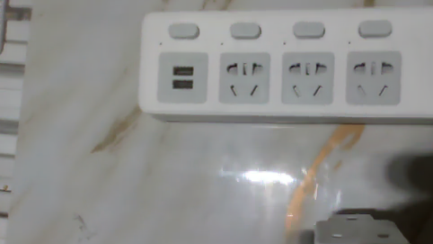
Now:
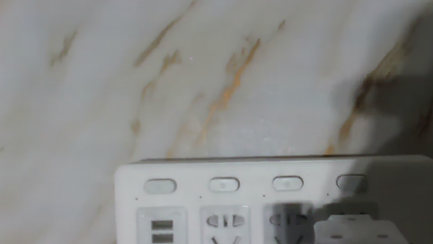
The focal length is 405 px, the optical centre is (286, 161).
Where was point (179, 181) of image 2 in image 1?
[202, 27]
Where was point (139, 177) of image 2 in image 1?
[164, 23]
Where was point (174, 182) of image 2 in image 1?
[197, 27]
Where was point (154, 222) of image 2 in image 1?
[175, 68]
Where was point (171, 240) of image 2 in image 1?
[190, 87]
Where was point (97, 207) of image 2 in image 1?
[123, 70]
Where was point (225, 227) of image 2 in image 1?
[245, 75]
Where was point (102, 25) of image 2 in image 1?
out of view
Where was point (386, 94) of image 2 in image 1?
out of view
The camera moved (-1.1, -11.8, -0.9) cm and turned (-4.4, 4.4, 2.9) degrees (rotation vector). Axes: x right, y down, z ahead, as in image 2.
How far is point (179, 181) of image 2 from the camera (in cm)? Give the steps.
In image 1: (202, 27)
Lens distortion: small
Corrected for the turn = (202, 27) rotated by (4.4, -4.4, -2.9) degrees = (158, -6)
Parallax in y = -6 - 181 = -187 px
Pixels from centre = -6 - 161 = -167 px
Depth = (focal length * move down - pixels from centre * move ahead) / parallax = (405 * (-11.8) - (-167) * (-0.9)) / (-187) = (-4779 - 150.3) / (-187) = -4929.3 / (-187) = 26.4 cm
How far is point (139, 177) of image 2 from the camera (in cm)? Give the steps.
In image 1: (164, 23)
Lens distortion: small
Corrected for the turn = (164, 23) rotated by (4.4, -4.4, -2.9) degrees = (117, -10)
Parallax in y = -10 - 177 = -187 px
Pixels from centre = -10 - 161 = -171 px
Depth = (focal length * move down - pixels from centre * move ahead) / parallax = (405 * (-11.8) - (-171) * (-0.9)) / (-187) = (-4779 - 153.9) / (-187) = -4932.9 / (-187) = 26.4 cm
